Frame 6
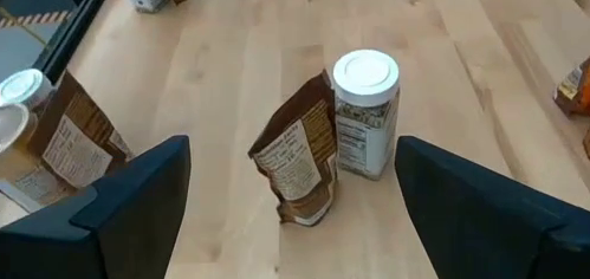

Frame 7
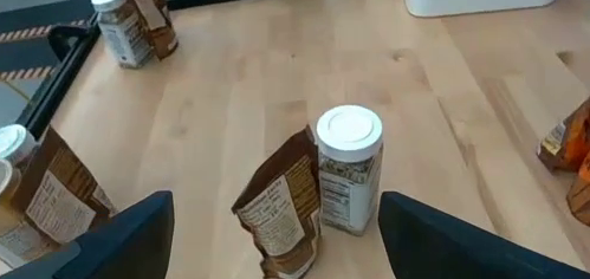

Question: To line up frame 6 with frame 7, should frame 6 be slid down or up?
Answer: down

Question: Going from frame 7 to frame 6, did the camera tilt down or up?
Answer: down

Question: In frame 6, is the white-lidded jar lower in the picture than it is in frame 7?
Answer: no

